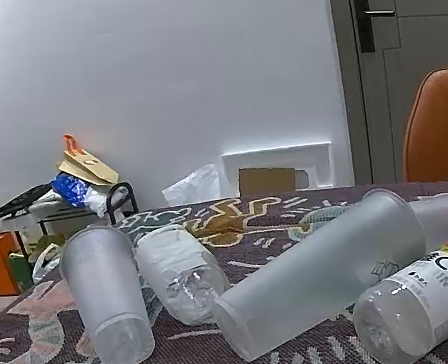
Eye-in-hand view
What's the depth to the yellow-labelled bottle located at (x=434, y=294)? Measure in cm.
Depth: 28.8 cm.
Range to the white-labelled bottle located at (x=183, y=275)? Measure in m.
About 0.404 m from the camera.
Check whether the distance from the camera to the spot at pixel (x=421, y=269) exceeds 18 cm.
yes
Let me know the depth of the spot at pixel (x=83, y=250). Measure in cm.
Its depth is about 46.4 cm.
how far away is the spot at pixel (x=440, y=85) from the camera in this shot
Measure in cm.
It's roughly 83.4 cm from the lens.
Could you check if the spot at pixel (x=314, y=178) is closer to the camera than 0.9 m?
no
